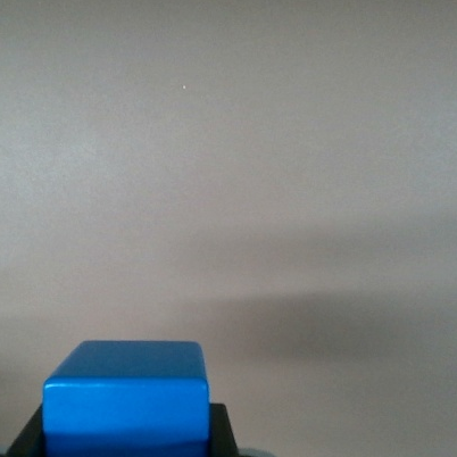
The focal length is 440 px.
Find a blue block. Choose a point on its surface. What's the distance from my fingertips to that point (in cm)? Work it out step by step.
Where the fingertips would meet: pixel (135, 427), depth ≈ 16.4 cm
Blue block: pixel (124, 403), depth ≈ 12.8 cm
Forward = object depth − fingertip depth = 12.8 − 16.4 = -3.6 cm
Right of the fingertips ≈ -0.1 cm
Down from the fingertips ≈ -2.0 cm
Distance = √(forward² + right² + down²) = √((-3.6)² + (-0.1)² + (-2.0)²) = 4.1 cm
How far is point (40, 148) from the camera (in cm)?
35.5
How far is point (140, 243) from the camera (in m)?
0.36
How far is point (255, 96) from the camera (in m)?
0.33
